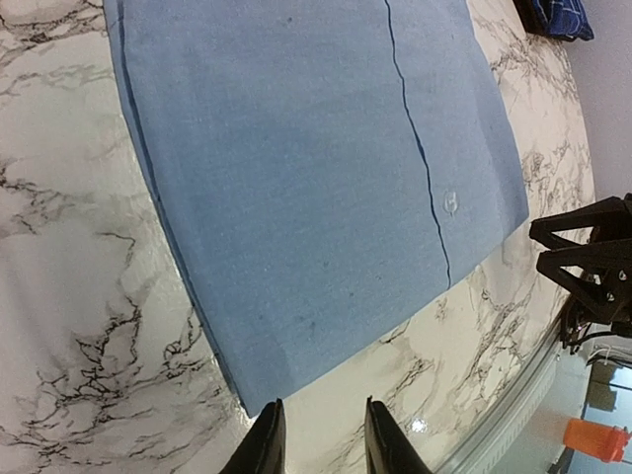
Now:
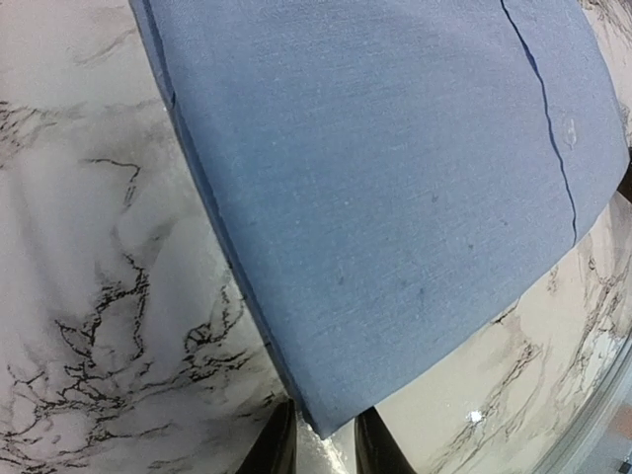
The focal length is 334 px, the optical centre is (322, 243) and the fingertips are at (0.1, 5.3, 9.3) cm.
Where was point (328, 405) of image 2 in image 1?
[253, 393]
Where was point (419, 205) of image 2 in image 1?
[314, 269]
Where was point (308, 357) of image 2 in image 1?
[240, 362]
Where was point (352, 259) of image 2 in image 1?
[268, 303]
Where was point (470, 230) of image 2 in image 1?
[351, 283]
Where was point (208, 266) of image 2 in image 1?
[179, 304]
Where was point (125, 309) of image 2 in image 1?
[126, 332]
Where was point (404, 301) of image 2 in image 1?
[301, 329]
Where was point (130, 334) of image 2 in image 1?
[128, 348]
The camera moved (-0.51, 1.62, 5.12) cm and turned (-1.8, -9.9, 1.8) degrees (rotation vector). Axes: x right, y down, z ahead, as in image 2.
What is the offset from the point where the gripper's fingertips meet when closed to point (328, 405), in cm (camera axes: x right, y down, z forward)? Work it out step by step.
Match in image 1: (253, 393)
Lens distortion: too large to triangulate
Depth ≈ 10.1 cm
Right of the camera ≈ 0.2 cm
Down from the camera ≈ 5.3 cm
From the fingertips = (right, down, depth) - fingertips = (0.2, 5.3, 10.1) - (0.1, 5.3, 9.3) = (0.1, 0.0, 0.8) cm
Would the fingertips close on that exact spot? maybe
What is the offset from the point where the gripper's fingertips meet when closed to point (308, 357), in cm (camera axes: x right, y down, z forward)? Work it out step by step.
Match in image 1: (240, 362)
Lens distortion: small
With the camera's turn undone = (240, 362) rotated by (1.8, 9.9, -1.8) degrees = (303, 349)
Disparity in y = 349 - 357 = -8 px, too small to triangulate
Depth ≈ 9.7 cm
Right of the camera = (x - centre x) * depth / focal length = (308 - 322) * 9.7 / 334 = -0.4 cm
Down from the camera = (y - centre y) * depth / focal length = (357 - 243) * 9.7 / 334 = 3.3 cm
From the fingertips = (right, down, depth) - fingertips = (-0.4, 3.3, 9.7) - (0.1, 5.3, 9.3) = (-0.5, -2.0, 0.4) cm
Would the fingertips close on that exact spot? maybe
